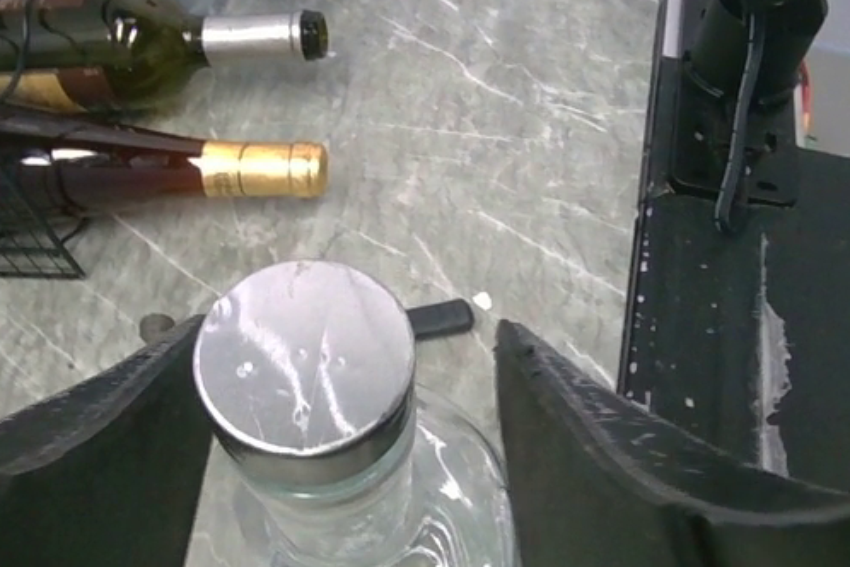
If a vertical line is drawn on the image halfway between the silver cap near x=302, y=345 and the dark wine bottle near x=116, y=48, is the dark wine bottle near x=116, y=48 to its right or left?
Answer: left
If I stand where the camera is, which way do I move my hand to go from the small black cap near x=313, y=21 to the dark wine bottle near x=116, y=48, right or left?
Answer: left
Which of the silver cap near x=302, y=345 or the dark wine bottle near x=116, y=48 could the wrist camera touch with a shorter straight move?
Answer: the silver cap
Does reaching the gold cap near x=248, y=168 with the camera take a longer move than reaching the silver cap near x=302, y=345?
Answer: yes
